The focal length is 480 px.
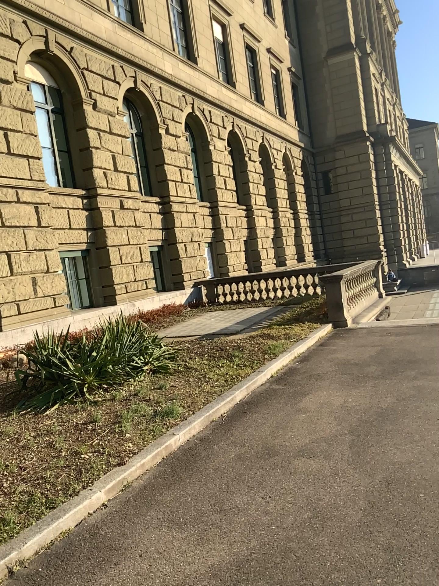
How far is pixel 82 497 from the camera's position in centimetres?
337

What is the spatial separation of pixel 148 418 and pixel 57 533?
1785mm

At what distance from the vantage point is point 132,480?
3.61 m

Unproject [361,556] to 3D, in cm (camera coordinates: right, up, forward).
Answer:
(72, -136, 245)

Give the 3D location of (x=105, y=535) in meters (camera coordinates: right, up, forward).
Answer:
(-0.68, -1.49, 2.91)

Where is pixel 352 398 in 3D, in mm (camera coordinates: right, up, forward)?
(1354, -1131, 4914)

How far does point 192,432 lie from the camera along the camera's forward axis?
447cm

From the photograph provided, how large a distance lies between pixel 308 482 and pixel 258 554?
2.76ft

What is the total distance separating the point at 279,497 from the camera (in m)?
3.15

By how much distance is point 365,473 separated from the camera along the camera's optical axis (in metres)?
3.31

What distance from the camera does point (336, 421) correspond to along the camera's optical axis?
14.4ft

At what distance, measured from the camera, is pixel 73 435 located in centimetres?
440

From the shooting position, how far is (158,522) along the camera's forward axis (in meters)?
3.01

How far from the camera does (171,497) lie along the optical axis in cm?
332
